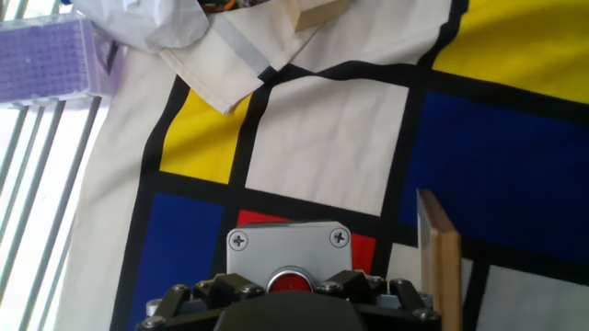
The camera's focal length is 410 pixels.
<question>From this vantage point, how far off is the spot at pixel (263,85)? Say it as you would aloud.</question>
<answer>Forty-eight centimetres</answer>
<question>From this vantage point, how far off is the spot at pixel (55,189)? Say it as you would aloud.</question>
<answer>Fifty centimetres</answer>
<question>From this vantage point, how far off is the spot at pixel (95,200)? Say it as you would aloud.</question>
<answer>Fifty centimetres</answer>
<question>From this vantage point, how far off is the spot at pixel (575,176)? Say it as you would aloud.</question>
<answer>Fifty centimetres</answer>
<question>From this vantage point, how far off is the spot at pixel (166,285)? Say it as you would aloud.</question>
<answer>Fifty centimetres</answer>
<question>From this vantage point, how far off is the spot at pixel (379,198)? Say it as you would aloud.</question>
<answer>Fifty centimetres</answer>
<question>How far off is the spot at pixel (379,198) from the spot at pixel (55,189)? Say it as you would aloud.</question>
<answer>Thirty-nine centimetres</answer>
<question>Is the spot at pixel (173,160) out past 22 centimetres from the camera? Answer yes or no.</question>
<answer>Yes</answer>
